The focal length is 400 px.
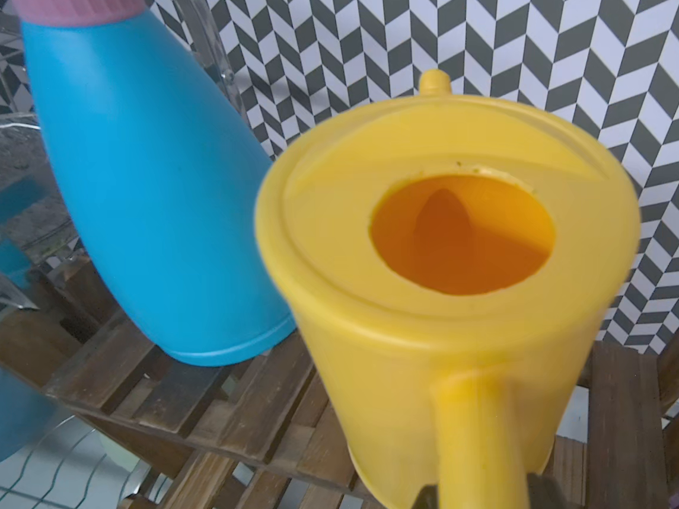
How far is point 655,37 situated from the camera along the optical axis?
8.49 inches

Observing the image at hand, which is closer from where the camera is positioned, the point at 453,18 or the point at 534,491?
the point at 534,491

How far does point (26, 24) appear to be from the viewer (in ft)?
0.53

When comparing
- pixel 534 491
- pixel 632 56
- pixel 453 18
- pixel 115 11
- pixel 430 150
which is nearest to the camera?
pixel 534 491

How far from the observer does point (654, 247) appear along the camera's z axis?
0.29 m

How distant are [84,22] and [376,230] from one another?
0.12 m

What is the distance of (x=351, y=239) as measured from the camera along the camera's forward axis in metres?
0.09

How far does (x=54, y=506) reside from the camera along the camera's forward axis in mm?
485

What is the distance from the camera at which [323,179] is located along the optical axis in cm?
9.9

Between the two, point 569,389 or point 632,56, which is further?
point 632,56

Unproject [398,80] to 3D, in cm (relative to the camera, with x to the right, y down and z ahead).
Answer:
(5.4, -14.2, 35.3)

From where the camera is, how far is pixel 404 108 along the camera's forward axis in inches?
4.34

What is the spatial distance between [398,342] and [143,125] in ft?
0.45

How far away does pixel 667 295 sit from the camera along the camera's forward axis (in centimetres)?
31.0

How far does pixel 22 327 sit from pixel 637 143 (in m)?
0.38

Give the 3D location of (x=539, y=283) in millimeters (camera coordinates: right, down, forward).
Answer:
(39, 5, 70)

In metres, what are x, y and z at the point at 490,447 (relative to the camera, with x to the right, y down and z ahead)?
(0.024, 0.030, 0.061)

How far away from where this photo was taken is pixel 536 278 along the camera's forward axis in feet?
0.23

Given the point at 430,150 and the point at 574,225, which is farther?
the point at 430,150

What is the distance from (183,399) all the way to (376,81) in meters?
0.28

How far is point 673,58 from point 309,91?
12.58 inches

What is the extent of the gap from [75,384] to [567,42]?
34.6cm

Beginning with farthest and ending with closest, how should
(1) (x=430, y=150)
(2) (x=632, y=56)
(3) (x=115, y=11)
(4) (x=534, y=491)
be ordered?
(2) (x=632, y=56)
(3) (x=115, y=11)
(1) (x=430, y=150)
(4) (x=534, y=491)
